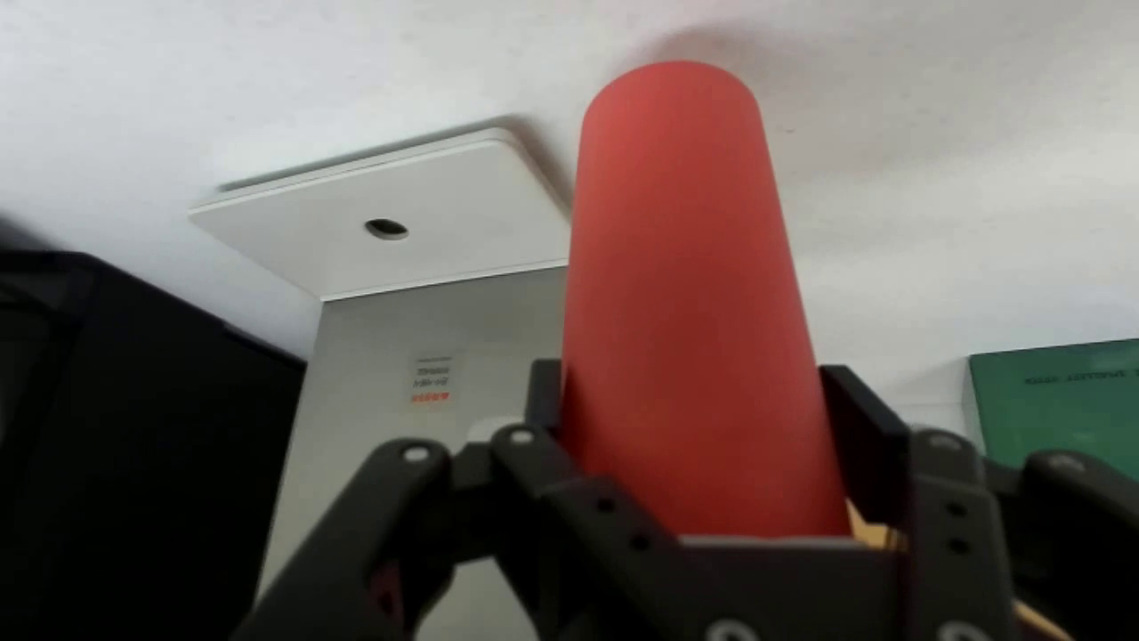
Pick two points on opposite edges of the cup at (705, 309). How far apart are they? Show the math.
Real size ≈ 6.1 cm
Endpoints: (564, 341), (798, 289)
Apparent size = √((798 − 564)² + (341 − 289)²) = 240 px
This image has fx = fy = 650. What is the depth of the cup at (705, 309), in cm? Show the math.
Distance = focal length × real size ÷ apparent size = 650 × 6.1 ÷ 240 = 16.5 cm
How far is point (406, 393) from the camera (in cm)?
34.7
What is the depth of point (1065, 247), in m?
0.333
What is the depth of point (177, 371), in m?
0.450
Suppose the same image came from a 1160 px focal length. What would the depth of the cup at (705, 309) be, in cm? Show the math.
Distance = focal length × real size ÷ apparent size = 1160 × 6.1 ÷ 240 = 29.5 cm
